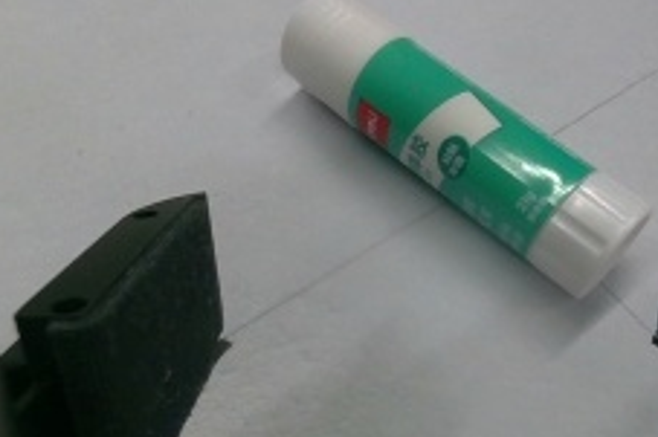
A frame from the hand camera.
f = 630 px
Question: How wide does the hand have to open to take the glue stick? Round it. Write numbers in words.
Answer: two centimetres

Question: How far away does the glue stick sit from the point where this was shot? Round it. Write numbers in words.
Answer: thirteen centimetres

